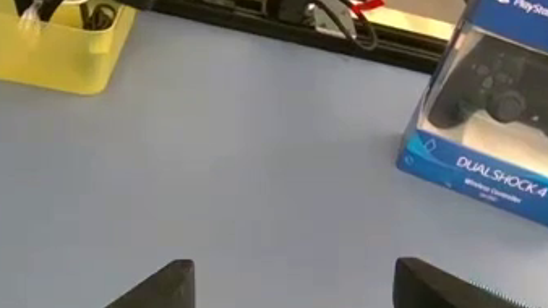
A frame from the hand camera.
Give the end-effector-frame move to the yellow bin at <43, 30>, all three parts. Use centimeters. Tell me briefly.
18.3 cm left, 3.3 cm up and 33.8 cm forward to reach the yellow bin at <43, 30>.
